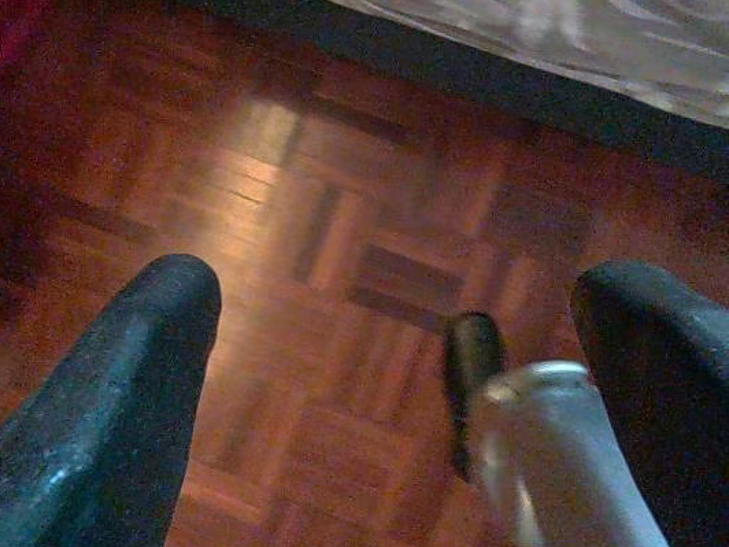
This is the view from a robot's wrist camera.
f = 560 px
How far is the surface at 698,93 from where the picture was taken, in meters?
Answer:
0.441 m
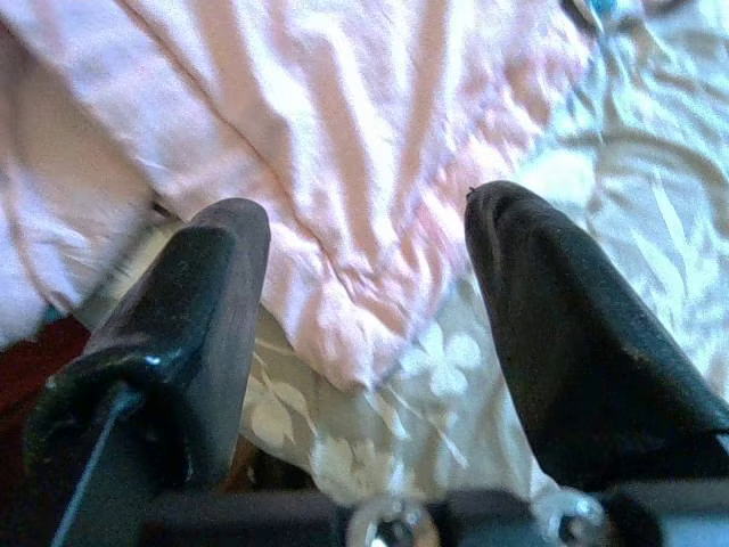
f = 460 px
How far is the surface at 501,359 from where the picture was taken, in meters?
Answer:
0.087 m
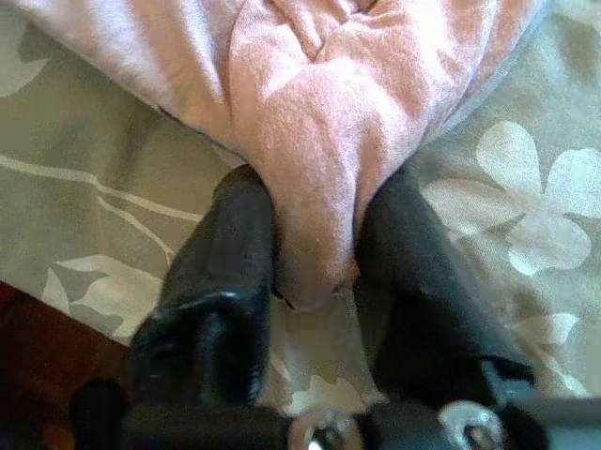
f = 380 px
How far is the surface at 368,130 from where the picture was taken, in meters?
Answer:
0.069 m
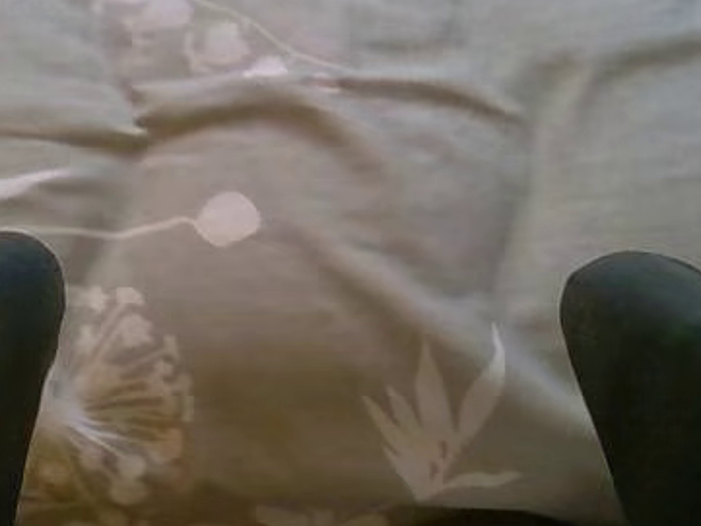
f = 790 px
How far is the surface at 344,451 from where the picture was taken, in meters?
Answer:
0.261 m
